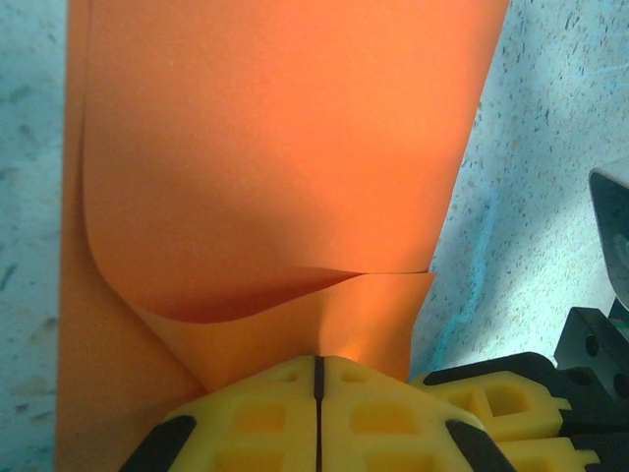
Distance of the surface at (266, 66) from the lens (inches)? 2.5 in
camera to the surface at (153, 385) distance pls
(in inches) 2.6 in
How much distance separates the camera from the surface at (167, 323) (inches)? 2.5 in
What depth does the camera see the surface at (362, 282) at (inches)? 3.8 in
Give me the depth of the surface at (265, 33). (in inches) 2.4 in
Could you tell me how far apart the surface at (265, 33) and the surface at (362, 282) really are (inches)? 2.4 in
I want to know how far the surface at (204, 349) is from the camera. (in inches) 2.8 in
